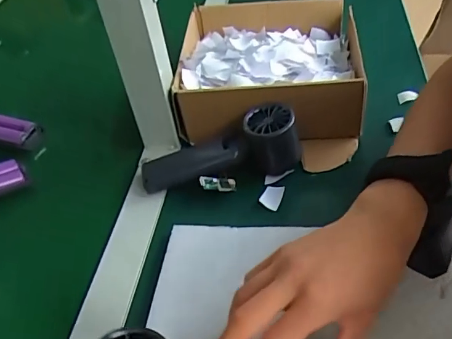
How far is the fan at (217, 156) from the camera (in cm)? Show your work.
Endpoints: (141, 166), (300, 143)
Real size ≈ 16.6 cm
Size in the image = √((300 - 141)² + (166 - 143)²) = 161 px
Focal length ≈ 450 px
Distance from the camera = focal length × real size / size in the image = 450 × 16.6 / 161 = 46.4 cm
